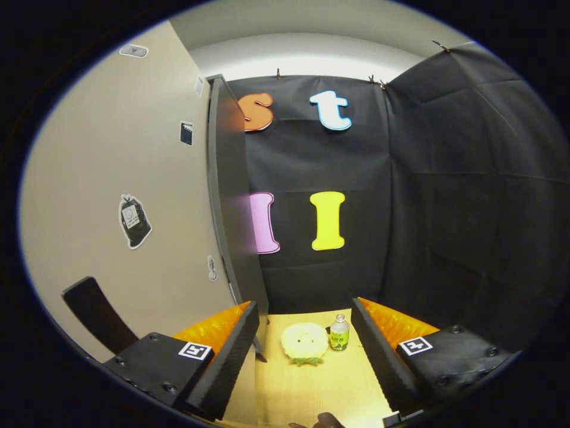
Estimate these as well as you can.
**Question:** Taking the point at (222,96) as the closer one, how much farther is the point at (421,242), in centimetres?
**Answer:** Something like 35.1 centimeters.

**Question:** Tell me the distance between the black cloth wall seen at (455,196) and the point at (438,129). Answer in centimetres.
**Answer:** Roughly 31.8 centimeters in a straight line.

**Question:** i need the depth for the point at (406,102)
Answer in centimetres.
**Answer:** Somewhere near 64.0 centimeters.

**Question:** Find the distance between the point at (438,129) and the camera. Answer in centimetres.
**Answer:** I'd say 52.3 centimeters.

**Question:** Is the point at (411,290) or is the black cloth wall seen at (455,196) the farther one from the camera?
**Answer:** The point at (411,290) is more distant.

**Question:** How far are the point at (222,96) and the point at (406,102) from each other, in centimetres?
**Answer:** I get 82.4 centimeters.

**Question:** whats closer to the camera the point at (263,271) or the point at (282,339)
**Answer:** the point at (282,339)

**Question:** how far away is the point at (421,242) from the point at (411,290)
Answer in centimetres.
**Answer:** Looks like 29.9 centimeters.

